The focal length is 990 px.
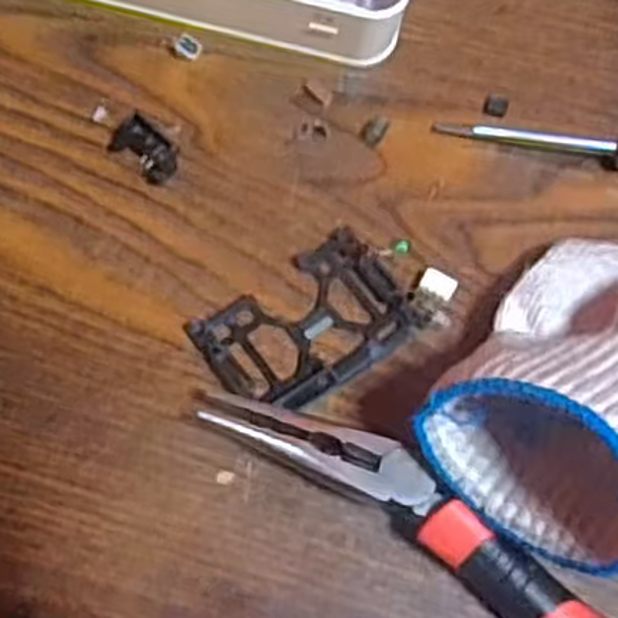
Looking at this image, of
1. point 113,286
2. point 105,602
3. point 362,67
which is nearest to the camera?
point 105,602

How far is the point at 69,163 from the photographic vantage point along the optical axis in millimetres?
315

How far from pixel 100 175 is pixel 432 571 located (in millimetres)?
157

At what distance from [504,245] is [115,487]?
144mm

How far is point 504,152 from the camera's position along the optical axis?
340 millimetres

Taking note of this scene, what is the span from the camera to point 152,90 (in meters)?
0.329

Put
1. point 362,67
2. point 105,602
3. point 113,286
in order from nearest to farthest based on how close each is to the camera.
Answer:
point 105,602 < point 113,286 < point 362,67

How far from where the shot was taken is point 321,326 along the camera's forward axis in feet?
1.008

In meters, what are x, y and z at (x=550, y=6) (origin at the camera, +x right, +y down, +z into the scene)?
(0.086, -0.109, 0.365)

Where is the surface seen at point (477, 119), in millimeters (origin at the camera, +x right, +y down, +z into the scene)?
(56, -64, 343)

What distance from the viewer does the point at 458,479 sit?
0.899ft

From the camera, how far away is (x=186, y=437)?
29.0 cm

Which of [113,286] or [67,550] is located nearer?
[67,550]

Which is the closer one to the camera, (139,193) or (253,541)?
(253,541)

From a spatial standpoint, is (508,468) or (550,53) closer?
(508,468)

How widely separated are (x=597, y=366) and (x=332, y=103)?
0.131m

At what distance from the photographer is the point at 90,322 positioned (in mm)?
298

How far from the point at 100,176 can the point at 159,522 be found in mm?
112

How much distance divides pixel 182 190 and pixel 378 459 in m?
0.106

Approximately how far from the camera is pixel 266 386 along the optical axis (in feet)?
0.975

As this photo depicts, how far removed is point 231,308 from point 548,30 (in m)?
0.157

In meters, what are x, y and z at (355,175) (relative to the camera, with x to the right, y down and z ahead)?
(0.015, -0.044, 0.329)

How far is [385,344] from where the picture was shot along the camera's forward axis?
0.308 metres
